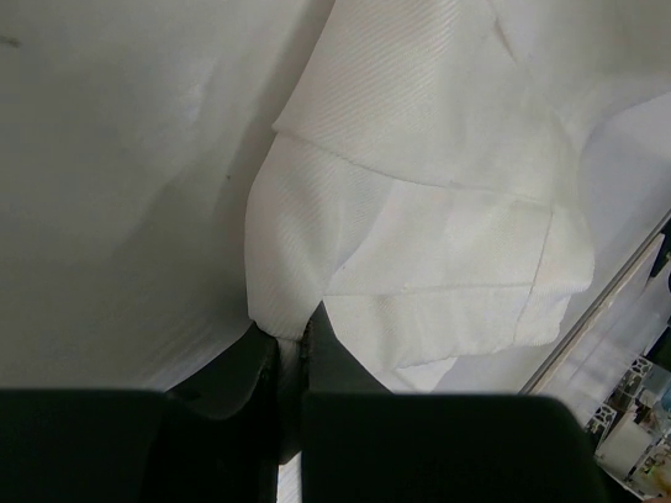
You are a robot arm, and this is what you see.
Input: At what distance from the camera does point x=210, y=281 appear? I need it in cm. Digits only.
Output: 12.6
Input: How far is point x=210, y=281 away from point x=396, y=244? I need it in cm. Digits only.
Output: 6.5
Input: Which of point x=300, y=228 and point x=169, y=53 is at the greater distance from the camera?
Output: point x=300, y=228
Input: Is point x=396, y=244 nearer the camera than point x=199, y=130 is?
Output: No
